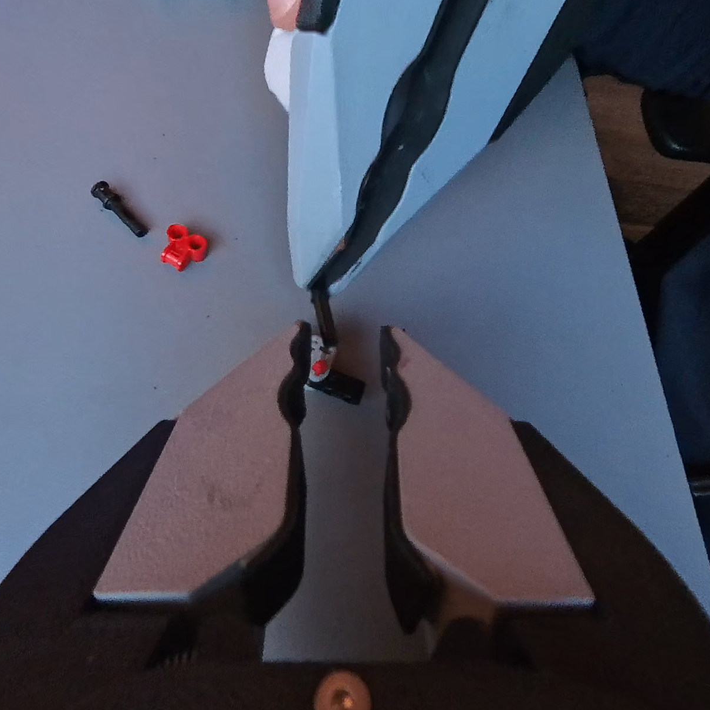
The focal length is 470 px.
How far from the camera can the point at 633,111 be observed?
144.3 centimetres

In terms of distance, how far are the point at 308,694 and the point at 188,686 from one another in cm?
1.3

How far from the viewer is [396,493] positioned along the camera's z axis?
0.08 meters

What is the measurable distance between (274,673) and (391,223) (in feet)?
0.38

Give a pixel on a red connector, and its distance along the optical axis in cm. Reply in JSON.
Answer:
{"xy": [184, 246], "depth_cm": 18.2}

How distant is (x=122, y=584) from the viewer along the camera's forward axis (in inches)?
2.49

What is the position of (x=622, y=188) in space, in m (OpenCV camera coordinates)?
(0.726, -0.448, 1.322)

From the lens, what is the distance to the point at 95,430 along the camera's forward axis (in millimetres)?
157

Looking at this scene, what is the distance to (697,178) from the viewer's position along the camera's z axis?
1.40 meters

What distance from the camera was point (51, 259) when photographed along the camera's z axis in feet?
0.57

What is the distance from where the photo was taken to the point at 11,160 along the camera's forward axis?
0.595 ft

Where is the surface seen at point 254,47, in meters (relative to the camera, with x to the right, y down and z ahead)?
(-0.049, -0.146, 0.233)

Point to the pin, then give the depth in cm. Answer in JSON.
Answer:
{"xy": [323, 314], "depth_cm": 15.7}

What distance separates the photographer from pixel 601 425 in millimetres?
211
